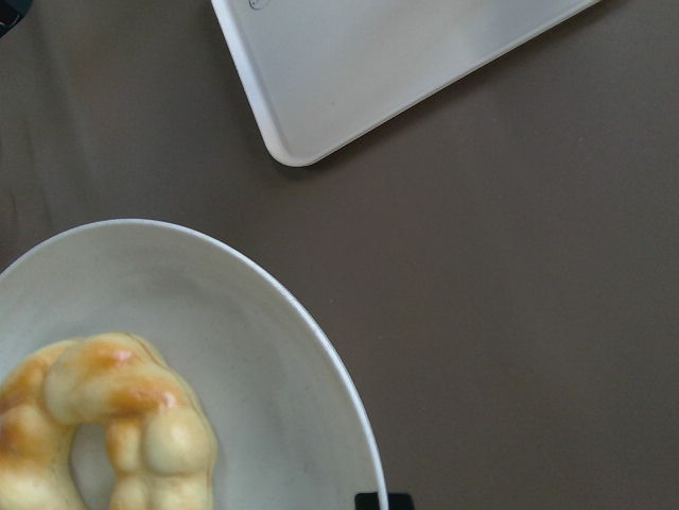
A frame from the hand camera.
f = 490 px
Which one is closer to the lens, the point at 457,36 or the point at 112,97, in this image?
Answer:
the point at 457,36
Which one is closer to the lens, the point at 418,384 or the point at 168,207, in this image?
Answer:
the point at 418,384
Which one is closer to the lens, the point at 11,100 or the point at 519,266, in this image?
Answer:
the point at 519,266
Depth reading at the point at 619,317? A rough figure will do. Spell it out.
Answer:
three hundred four millimetres
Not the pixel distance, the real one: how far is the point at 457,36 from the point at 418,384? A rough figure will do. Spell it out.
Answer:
two hundred fifty millimetres
